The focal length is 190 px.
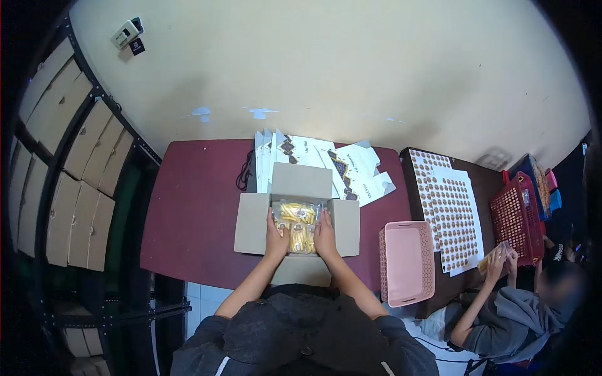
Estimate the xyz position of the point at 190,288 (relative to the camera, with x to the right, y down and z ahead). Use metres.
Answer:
(-0.884, 0.757, 1.160)

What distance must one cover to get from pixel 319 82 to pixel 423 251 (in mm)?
834

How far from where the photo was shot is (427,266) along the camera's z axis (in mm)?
627

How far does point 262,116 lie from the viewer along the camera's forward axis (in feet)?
2.398

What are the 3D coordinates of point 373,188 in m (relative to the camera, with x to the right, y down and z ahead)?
(0.294, -0.009, 0.784)

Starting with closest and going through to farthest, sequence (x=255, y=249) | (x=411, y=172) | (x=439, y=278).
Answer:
(x=255, y=249)
(x=439, y=278)
(x=411, y=172)

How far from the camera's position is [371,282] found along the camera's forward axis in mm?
627

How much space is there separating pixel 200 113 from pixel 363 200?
30.35 inches

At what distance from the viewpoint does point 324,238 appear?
0.555m

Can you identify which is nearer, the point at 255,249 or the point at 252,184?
the point at 255,249

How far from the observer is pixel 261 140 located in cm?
79.7

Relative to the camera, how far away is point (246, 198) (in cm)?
59.5

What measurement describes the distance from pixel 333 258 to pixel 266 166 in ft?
1.429

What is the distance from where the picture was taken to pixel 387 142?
84.1 centimetres

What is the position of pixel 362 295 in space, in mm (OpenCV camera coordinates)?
(147, 264, 416)

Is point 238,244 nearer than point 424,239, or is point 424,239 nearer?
point 238,244

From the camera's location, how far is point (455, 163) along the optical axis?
87.1 cm

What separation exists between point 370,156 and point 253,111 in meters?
0.546

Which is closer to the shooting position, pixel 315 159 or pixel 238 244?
pixel 238 244

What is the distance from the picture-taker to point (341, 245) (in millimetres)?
588

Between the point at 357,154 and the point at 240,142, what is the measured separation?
0.561m

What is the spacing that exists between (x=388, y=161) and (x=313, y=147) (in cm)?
36.0

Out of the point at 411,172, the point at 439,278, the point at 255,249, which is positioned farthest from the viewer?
the point at 411,172
